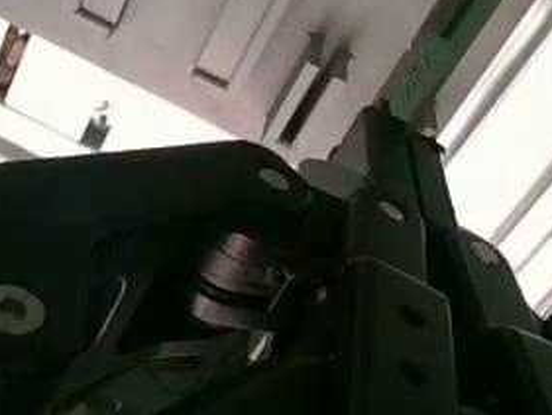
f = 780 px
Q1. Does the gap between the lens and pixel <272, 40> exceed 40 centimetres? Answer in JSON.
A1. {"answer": false}

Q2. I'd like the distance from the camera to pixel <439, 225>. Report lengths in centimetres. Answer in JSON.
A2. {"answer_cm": 13.6}

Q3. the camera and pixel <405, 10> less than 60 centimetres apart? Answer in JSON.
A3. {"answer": true}

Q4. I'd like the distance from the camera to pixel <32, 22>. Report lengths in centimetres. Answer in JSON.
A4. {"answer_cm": 28.0}

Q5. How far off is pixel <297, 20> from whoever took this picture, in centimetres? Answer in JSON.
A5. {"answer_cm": 26.8}

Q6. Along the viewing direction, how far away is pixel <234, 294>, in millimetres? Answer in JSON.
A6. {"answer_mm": 114}

